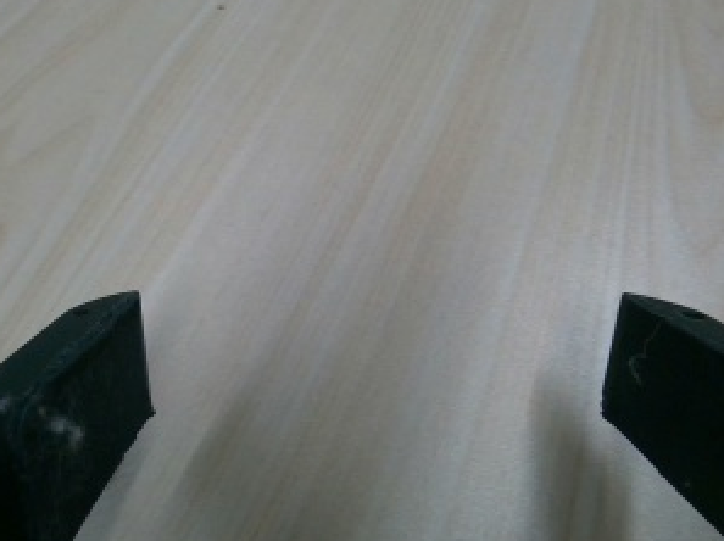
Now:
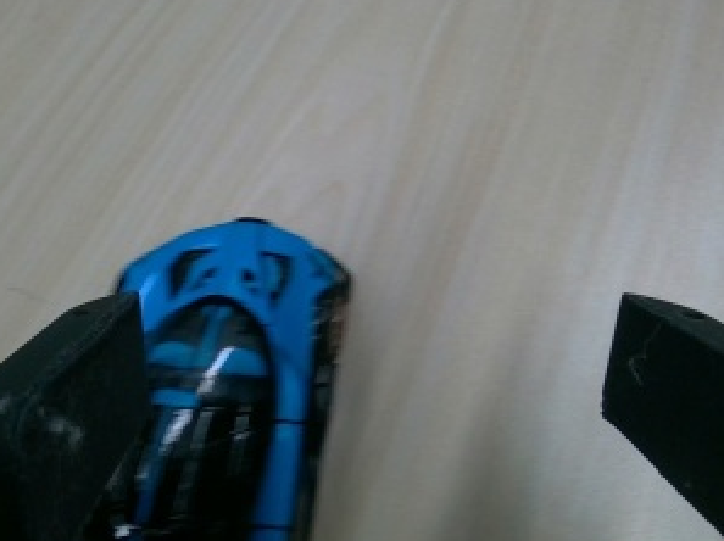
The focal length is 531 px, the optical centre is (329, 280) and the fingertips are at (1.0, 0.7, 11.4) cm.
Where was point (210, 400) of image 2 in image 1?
out of view
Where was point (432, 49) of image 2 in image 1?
[166, 64]
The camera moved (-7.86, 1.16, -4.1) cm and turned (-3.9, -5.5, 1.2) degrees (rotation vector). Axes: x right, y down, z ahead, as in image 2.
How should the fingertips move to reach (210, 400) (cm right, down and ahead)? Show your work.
In image 1: out of view, so can't triangulate
Depth by eye ≈ 13.1 cm
Right of the camera = (x - centre x) * depth / focal length = (210 - 329) * 13.1 / 531 = -2.9 cm
Down from the camera = (y - centre y) * depth / focal length = (400 - 280) * 13.1 / 531 = 3.0 cm
From the fingertips = (right, down, depth) - fingertips = (-2.9, 3.0, 13.1) - (1.0, 0.7, 11.4) = (-3.9, 2.3, 1.7) cm
Is that point where the fingertips would close? no
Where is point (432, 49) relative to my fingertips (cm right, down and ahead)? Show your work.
In image 1: (166, 64)
Lens distortion: small
Without the rotation = (166, 64) rotated by (3.9, 5.5, -1.2) degrees = (212, 30)
Shift in x = 212 - 432 = -220 px
Pixels from centre = 212 - 329 = -117 px
Depth = (focal length * move right - pixels from centre * move ahead) / shift = (531 * (-7.86) - (-117) * (-4.1)) / (-220) = (-4173.66 - 479.7) / (-220) = -4653.36 / (-220) = 21.2 cm
Right of the camera = (x - centre x) * depth / focal length = (432 - 329) * 21.2 / 531 = 4.1 cm
Down from the camera = (y - centre y) * depth / focal length = (49 - 280) * 21.2 / 531 = -9.2 cm
From the fingertips = (right, down, depth) - fingertips = (4.1, -9.2, 21.2) - (1.0, 0.7, 11.4) = (3.1, -9.9, 9.8) cm
Is that point where the fingertips would close? no
